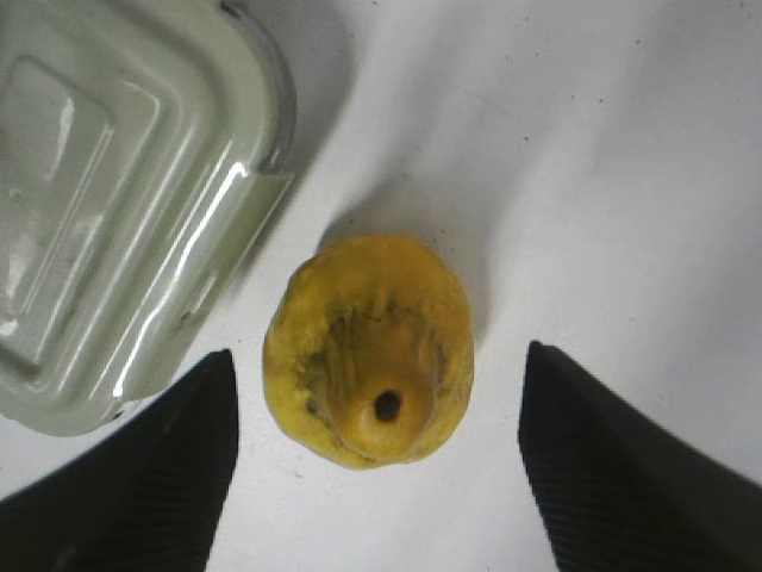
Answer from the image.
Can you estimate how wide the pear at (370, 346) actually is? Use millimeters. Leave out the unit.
63
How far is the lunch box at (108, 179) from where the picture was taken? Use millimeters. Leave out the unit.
152
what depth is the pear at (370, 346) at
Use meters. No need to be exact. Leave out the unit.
0.14
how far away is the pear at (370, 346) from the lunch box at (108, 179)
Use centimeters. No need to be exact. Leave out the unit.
8
